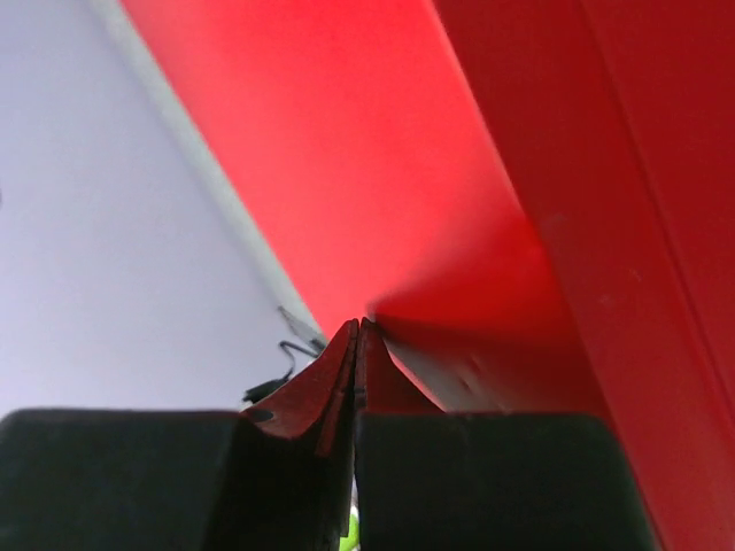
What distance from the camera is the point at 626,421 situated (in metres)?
0.08

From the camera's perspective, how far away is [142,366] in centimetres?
83.0

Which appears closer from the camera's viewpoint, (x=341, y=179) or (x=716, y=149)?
(x=716, y=149)

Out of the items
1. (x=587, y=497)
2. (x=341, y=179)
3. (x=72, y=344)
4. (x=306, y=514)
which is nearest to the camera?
(x=587, y=497)

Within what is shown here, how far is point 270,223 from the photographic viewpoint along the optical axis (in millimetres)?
196

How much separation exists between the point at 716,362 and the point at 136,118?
0.89 m

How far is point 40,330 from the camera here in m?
0.76

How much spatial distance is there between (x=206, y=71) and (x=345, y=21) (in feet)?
0.32

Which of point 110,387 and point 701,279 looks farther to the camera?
point 110,387

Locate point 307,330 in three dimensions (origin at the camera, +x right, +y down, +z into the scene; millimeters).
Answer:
(-129, 106, 839)

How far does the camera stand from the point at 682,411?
3.55 inches

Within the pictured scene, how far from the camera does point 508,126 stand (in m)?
0.06

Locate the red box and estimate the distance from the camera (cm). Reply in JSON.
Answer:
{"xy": [459, 172], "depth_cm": 7.1}

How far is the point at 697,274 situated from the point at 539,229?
0.129ft

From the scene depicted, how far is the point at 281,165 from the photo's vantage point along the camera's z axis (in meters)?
0.14

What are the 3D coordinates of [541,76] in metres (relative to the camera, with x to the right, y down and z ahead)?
(0.023, -0.027, 0.062)

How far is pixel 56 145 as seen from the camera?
734 millimetres
